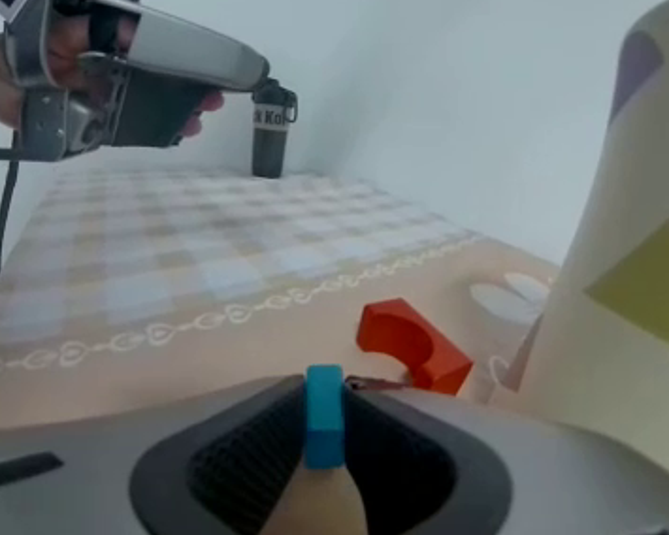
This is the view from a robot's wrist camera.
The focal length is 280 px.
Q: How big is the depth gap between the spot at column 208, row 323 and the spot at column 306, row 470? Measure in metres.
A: by 0.063 metres
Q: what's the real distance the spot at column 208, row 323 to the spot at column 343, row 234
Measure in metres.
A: roughly 0.221 metres
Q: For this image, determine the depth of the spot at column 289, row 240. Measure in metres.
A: Around 0.314 metres.
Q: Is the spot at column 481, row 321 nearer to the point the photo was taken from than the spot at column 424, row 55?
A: Yes
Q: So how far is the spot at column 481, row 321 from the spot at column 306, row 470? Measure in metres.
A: Approximately 0.179 metres.
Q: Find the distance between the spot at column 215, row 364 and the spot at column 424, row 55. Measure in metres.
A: About 0.621 metres apart.
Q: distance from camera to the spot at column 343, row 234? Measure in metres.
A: Its depth is about 0.357 metres.
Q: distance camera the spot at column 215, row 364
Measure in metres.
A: Roughly 0.146 metres.
